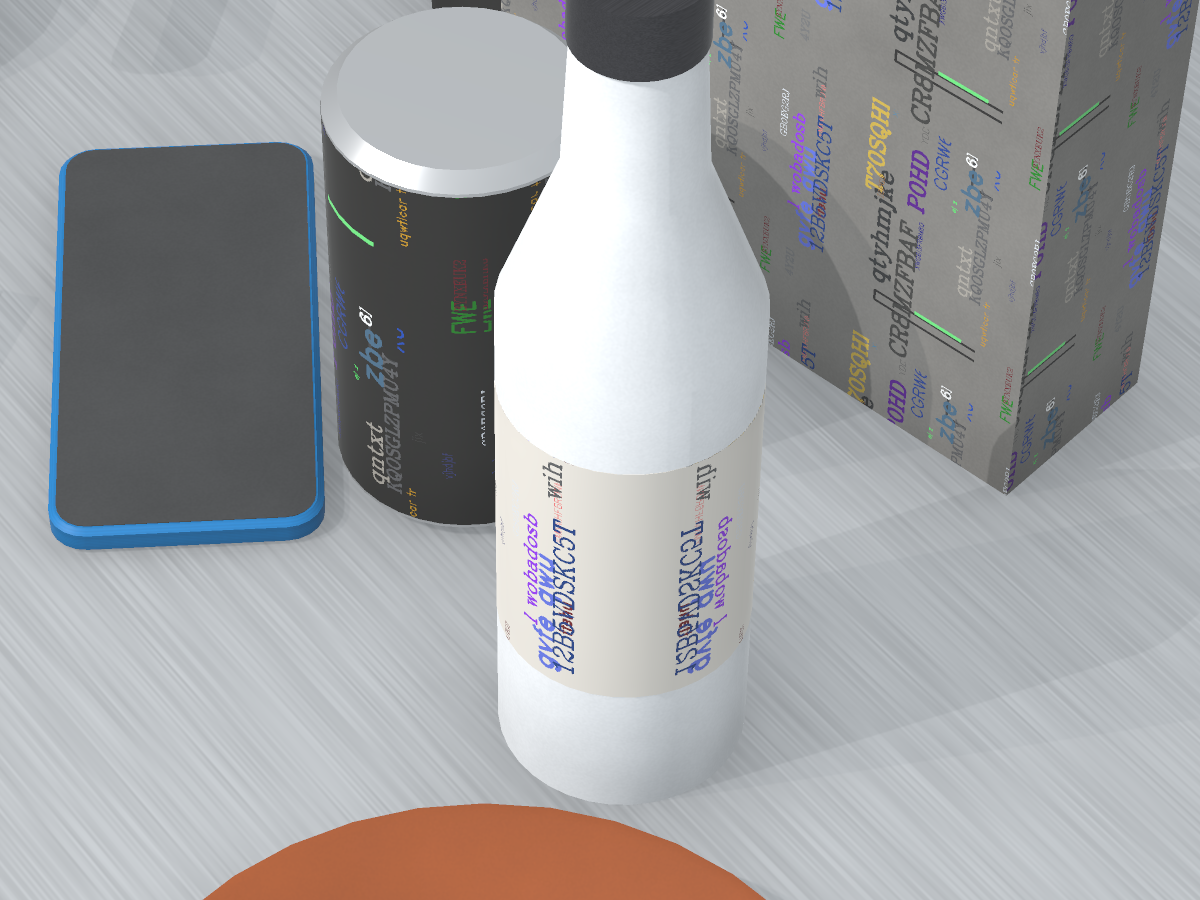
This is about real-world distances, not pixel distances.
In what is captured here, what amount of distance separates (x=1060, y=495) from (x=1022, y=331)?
61 millimetres

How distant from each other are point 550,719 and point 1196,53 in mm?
326

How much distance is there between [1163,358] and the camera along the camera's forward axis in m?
1.024

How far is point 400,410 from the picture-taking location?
0.948 meters

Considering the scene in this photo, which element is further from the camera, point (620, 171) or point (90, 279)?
point (90, 279)

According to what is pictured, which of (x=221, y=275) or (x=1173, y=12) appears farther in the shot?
(x=221, y=275)

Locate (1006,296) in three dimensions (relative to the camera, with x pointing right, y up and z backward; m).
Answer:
(0.099, 0.037, -0.943)

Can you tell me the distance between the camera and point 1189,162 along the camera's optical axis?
1.077m

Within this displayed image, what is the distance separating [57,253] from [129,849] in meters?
0.197

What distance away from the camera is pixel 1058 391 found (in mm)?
979

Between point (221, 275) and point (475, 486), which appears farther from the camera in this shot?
point (221, 275)

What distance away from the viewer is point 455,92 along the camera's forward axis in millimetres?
909

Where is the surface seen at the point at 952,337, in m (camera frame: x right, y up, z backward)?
(0.088, 0.028, -0.968)

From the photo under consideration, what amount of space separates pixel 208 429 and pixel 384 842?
0.151m

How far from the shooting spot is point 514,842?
886 millimetres

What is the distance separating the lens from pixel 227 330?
1015 millimetres

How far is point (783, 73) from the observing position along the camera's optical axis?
95.7 cm
